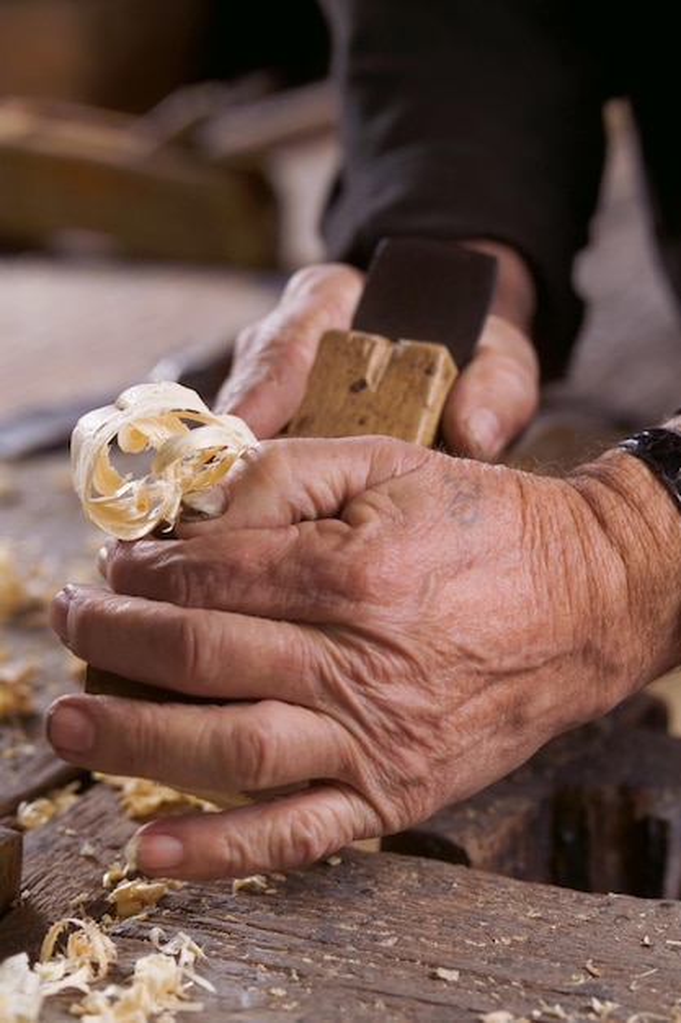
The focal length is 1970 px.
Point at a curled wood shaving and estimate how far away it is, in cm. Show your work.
Pixel: (172, 461)
Opposite edges: (79, 495), (232, 415)
Size in the image = √((232 - 79)² + (495 - 415)²) = 173 px
Real size ≈ 4.8 cm
Depth = focal length · real size / size in the image = 1970 · 4.8 / 173 = 54.7 cm
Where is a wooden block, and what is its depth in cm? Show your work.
Pixel: (374, 388)
Opposite edges: (304, 397), (454, 378)
Size in the image = √((454 - 304)² + (397 - 378)²) = 151 px
Real size ≈ 4.7 cm
Depth = focal length · real size / size in the image = 1970 · 4.7 / 151 = 61.3 cm
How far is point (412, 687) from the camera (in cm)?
52.6
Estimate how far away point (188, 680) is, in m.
0.513
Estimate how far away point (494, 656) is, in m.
0.536
